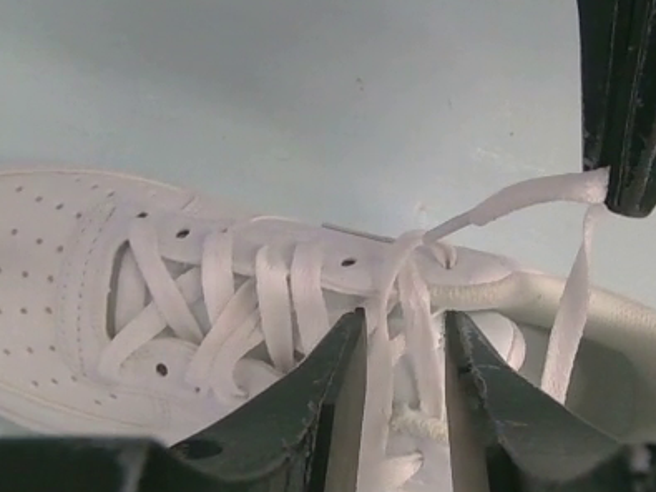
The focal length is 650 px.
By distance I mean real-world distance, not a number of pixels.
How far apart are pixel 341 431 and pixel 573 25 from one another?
268 mm

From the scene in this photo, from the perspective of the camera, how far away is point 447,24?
0.958ft

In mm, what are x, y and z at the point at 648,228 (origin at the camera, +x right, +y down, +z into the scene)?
(155, -9, 297)

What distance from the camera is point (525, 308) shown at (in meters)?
0.192

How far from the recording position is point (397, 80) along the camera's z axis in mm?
286

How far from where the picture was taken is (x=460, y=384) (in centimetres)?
11.5

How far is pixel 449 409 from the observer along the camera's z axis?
0.156 meters

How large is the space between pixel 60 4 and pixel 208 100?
0.218 feet

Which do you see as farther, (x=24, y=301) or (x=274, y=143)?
(x=274, y=143)

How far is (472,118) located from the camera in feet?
0.950

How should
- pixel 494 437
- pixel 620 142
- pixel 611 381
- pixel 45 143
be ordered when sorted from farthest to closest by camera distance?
pixel 45 143 > pixel 611 381 > pixel 620 142 > pixel 494 437

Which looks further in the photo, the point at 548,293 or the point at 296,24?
the point at 296,24

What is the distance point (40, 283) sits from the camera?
0.664 feet

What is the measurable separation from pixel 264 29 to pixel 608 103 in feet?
0.660

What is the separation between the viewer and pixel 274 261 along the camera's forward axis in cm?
18.0

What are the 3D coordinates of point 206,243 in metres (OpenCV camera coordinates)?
(-0.033, -0.001, 0.187)

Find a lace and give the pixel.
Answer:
[530,200]

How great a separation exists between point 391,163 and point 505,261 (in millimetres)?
112
